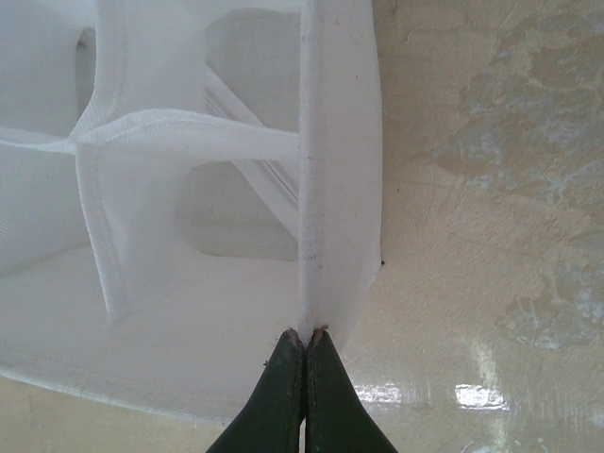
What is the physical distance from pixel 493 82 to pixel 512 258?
0.080 m

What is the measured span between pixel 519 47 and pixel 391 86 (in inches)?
2.21

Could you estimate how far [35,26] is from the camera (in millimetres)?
204

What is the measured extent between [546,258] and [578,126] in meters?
0.058

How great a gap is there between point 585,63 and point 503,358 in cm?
13.5

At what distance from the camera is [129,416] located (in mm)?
237

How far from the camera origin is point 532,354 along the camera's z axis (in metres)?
0.171

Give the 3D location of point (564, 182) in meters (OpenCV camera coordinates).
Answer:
(0.116, -0.018, 0.162)

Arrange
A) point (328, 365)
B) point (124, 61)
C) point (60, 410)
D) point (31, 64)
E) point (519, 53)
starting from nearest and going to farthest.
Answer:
point (328, 365) < point (519, 53) < point (124, 61) < point (31, 64) < point (60, 410)

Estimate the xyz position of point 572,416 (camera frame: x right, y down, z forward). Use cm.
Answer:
(12.5, 8.8, 17.0)

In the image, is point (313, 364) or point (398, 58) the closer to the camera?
point (313, 364)

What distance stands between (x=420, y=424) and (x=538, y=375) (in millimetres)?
61

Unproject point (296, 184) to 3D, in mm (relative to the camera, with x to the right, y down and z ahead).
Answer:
(-2, -20, 189)

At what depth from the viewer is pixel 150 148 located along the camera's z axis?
19.5 centimetres

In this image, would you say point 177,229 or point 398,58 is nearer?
point 398,58

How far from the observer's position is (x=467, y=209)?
17.3cm

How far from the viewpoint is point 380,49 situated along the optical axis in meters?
0.177

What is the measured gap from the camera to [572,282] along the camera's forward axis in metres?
0.164

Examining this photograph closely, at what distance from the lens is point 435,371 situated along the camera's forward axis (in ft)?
0.603

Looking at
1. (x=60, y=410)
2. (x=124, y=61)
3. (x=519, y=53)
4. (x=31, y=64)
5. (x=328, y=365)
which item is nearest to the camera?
(x=328, y=365)

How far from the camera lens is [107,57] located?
17.8 centimetres

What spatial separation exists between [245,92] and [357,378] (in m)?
0.161
